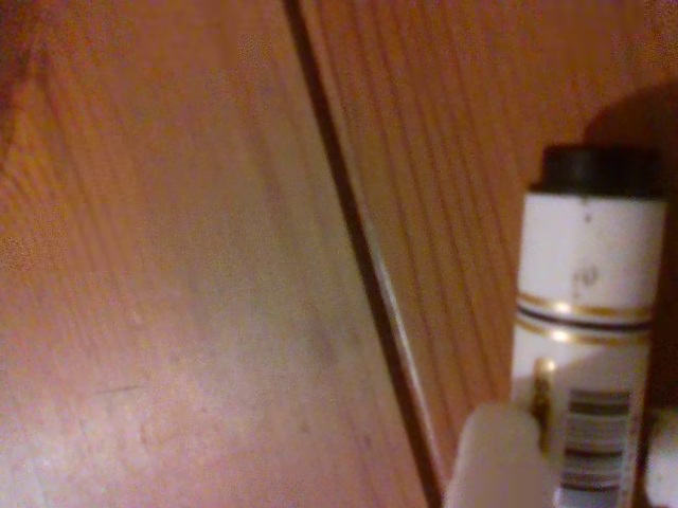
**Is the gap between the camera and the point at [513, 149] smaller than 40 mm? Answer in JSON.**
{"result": false}

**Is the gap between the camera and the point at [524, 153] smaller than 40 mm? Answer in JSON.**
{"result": false}

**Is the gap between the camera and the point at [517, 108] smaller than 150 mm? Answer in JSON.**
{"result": true}

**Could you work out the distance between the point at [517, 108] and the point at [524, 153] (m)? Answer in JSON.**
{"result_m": 0.015}

